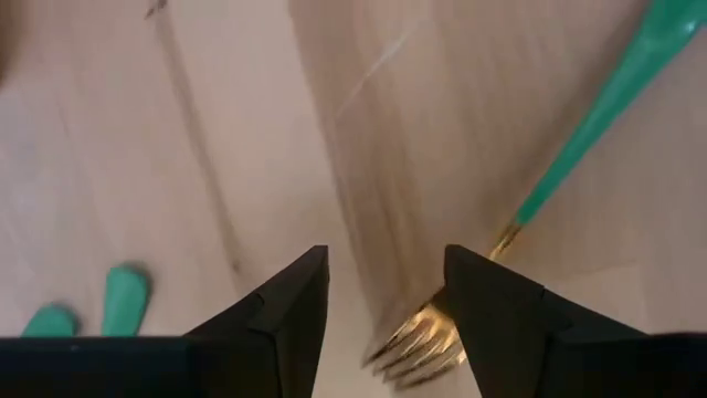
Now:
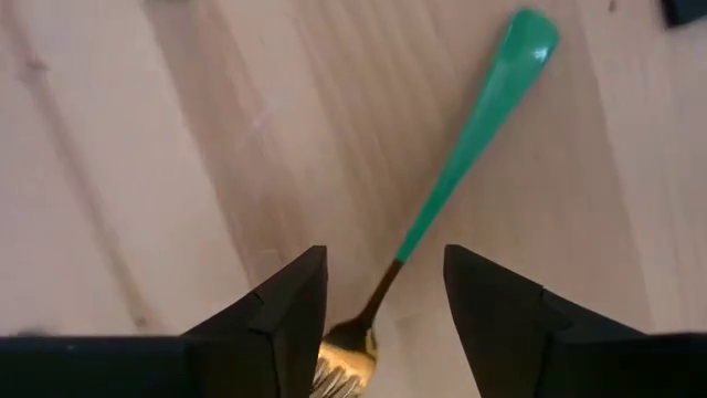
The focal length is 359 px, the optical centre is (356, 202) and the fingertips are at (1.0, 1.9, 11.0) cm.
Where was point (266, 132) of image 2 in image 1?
[382, 77]
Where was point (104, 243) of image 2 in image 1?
[214, 194]
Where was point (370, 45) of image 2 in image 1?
out of view
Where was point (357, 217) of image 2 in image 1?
[470, 173]
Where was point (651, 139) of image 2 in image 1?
out of view
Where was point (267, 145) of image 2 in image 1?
[382, 91]
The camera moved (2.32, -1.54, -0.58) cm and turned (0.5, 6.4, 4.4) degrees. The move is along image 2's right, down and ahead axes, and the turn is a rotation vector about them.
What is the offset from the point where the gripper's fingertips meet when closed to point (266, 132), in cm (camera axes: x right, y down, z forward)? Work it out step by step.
In image 1: (382, 77)
Lens distortion: small
Without the rotation = (382, 77) rotated by (-0.5, -6.4, -4.4) degrees = (332, 80)
Shift in x = 332 - 266 = 66 px
Pixels from centre = 332 - 356 = -24 px
Depth = (focal length * move right - pixels from centre * move ahead) / shift = (359 * 2.32 - (-24) * (-0.58)) / 66 = (832.88 - 13.92) / 66 = 818.96 / 66 = 12.4 cm
Right of the camera = (x - centre x) * depth / focal length = (266 - 356) * 12.4 / 359 = -3.1 cm
Down from the camera = (y - centre y) * depth / focal length = (132 - 202) * 12.4 / 359 = -2.4 cm
From the fingertips = (right, down, depth) - fingertips = (-3.1, -2.4, 12.4) - (1.0, 1.9, 11.0) = (-4.1, -4.3, 1.4) cm
Would closing now pinch that exact spot? no
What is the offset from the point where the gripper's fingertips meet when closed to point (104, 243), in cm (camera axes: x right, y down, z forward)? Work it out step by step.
In image 1: (214, 194)
Lens distortion: small
Without the rotation = (214, 194) rotated by (-0.5, -6.4, -4.4) degrees = (165, 210)
Shift in x = 165 - 104 = 61 px
Pixels from centre = 165 - 356 = -191 px
Depth = (focal length * move right - pixels from centre * move ahead) / shift = (359 * 2.32 - (-191) * (-0.58)) / 61 = (832.88 - 110.78) / 61 = 722.1 / 61 = 11.8 cm
Right of the camera = (x - centre x) * depth / focal length = (104 - 356) * 11.8 / 359 = -8.3 cm
Down from the camera = (y - centre y) * depth / focal length = (243 - 202) * 11.8 / 359 = 1.3 cm
From the fingertips = (right, down, depth) - fingertips = (-8.3, 1.3, 11.8) - (1.0, 1.9, 11.0) = (-9.3, -0.6, 0.8) cm
Would closing now pinch that exact spot? no
